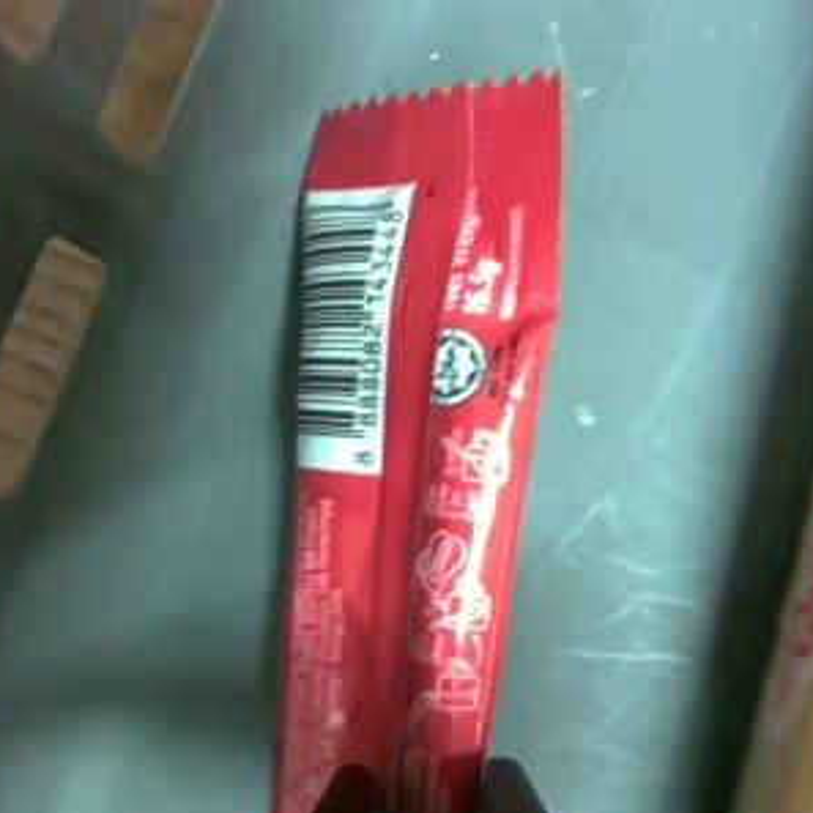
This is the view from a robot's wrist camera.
How far does the barcode near (357,220) sit from the red packet near (436,162)? Report lengths in centimeters.
=> 1.0 centimetres
Sanity check: how long is the barcode near (357,220) really? Report lengths in centimeters.
=> 3.0 centimetres
